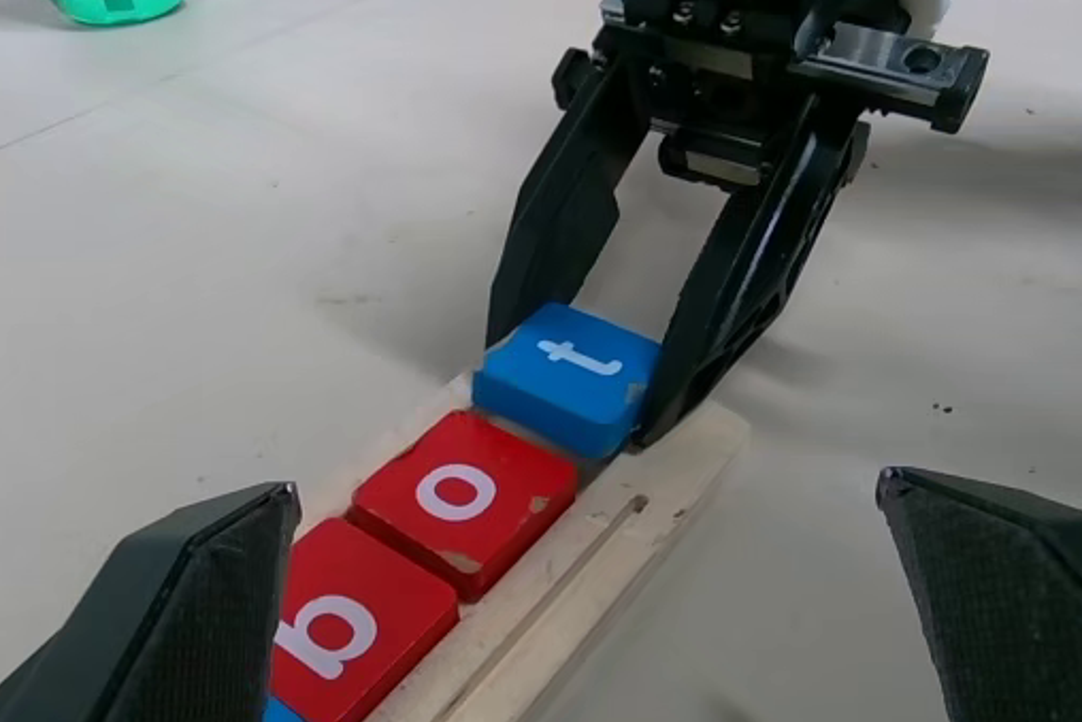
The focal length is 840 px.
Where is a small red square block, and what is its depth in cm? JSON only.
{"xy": [471, 495], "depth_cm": 15.4}
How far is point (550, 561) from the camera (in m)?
0.151
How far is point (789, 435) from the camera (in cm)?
17.8
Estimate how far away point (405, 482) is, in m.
0.156
